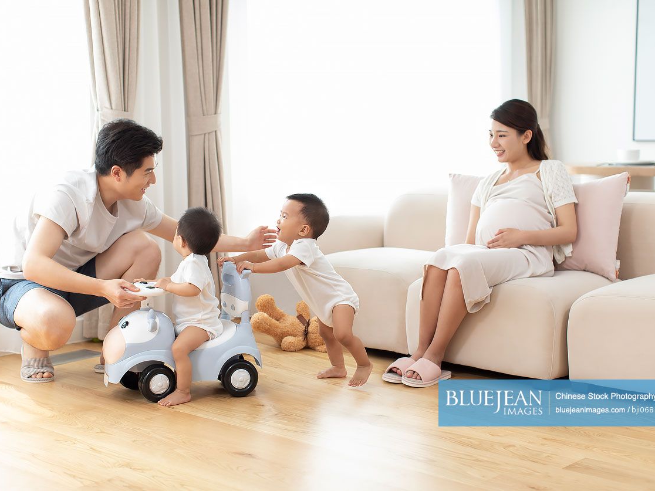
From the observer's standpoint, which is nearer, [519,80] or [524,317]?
[524,317]

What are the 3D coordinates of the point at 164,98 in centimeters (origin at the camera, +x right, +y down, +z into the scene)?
(-82, -74, 366)

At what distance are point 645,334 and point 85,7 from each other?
2.59 meters

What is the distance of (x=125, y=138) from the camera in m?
2.47

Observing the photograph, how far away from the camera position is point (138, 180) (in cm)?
251

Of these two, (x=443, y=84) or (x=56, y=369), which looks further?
(x=443, y=84)

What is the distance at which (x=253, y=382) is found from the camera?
246cm

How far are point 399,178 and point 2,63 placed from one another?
2.51 metres

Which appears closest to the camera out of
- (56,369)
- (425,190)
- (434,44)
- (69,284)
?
(69,284)

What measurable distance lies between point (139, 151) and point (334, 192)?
1920 millimetres

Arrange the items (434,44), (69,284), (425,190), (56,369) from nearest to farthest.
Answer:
1. (69,284)
2. (56,369)
3. (425,190)
4. (434,44)

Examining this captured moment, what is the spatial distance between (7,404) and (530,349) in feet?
5.80

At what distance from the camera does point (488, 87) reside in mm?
5284

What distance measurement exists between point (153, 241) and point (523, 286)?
4.53ft

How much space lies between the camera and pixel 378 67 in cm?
453

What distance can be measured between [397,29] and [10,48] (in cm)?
248

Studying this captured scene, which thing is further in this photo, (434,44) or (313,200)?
(434,44)

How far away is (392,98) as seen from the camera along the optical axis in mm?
4641

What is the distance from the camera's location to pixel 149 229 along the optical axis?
2901mm

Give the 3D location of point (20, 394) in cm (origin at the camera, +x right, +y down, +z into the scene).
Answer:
(-106, 51, 251)

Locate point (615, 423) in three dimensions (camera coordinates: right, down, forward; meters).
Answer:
(0.86, 0.54, 2.21)

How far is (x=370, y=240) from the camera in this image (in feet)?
12.0

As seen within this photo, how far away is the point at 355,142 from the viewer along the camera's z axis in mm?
4402
